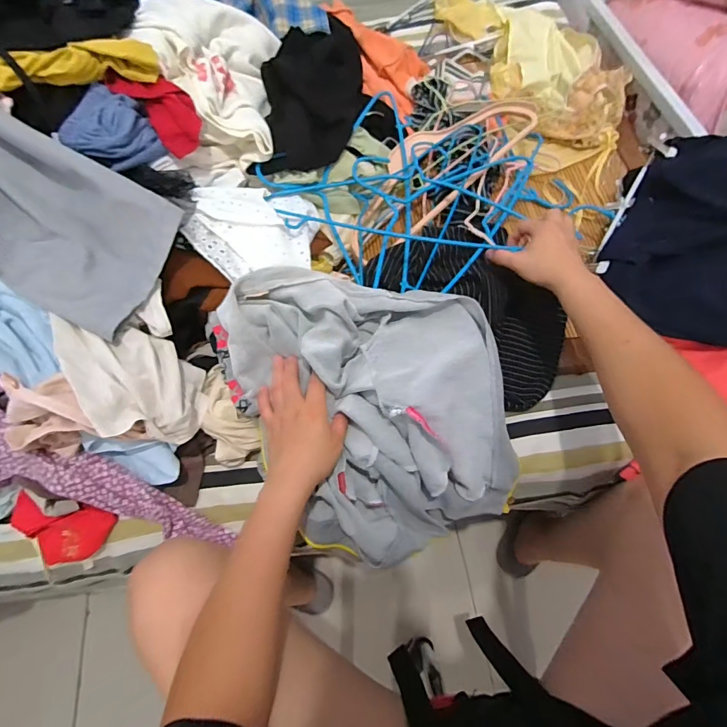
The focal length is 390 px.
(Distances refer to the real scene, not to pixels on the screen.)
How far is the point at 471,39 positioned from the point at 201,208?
79.3 cm

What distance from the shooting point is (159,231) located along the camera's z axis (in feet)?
1.51

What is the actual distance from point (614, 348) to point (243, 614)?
441 mm

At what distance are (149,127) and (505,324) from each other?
21.87 inches

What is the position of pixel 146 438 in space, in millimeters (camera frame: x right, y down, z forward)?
(-243, 84, 442)

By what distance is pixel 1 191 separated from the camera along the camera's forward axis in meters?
0.45

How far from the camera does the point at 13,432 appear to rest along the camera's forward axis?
1.374 feet

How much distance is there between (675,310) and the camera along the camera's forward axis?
501 mm

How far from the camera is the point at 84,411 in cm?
40.9

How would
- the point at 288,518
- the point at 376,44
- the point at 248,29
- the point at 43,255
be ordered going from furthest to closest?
the point at 376,44
the point at 248,29
the point at 43,255
the point at 288,518

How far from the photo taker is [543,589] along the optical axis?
78.0 cm

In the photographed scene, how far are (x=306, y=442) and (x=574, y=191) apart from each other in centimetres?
65.5

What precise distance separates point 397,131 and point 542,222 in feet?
1.03

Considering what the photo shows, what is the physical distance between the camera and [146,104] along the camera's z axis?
519 millimetres

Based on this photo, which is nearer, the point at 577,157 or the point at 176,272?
the point at 176,272

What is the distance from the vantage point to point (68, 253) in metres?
0.45

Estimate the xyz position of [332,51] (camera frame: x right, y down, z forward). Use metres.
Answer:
(-0.056, -0.568, 0.719)

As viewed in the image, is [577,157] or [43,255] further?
[577,157]

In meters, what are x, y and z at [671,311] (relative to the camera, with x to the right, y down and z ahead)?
(0.395, -0.066, 0.506)

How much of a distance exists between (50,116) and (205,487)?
0.49 metres

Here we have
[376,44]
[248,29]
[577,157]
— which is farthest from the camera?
[376,44]

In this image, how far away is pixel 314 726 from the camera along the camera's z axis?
0.40 metres

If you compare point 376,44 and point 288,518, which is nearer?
point 288,518
